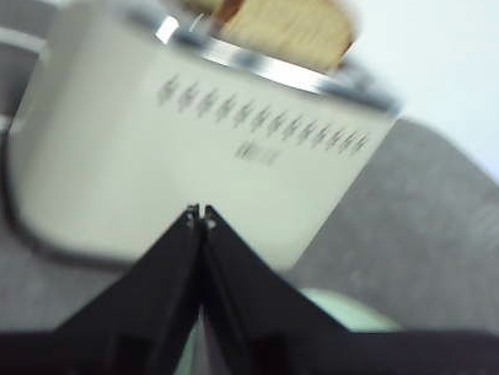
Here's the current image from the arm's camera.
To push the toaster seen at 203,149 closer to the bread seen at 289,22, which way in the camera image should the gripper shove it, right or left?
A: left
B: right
B
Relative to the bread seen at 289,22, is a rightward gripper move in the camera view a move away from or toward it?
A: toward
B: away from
A
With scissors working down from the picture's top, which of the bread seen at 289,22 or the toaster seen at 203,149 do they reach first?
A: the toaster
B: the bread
B
